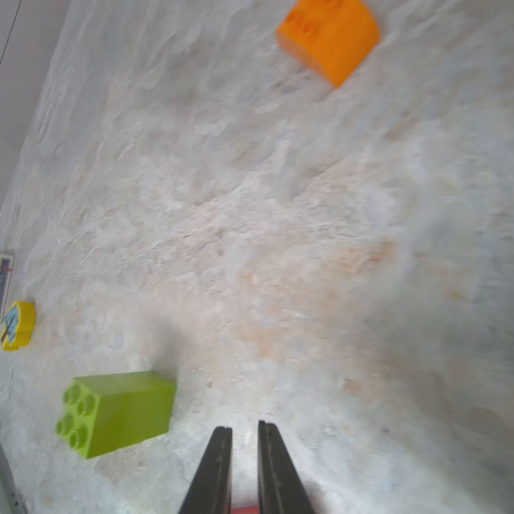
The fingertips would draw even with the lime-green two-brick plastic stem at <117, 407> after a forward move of 53mm.
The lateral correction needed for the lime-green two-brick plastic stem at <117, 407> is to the left.
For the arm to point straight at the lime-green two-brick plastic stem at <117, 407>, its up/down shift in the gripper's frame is 52mm down.
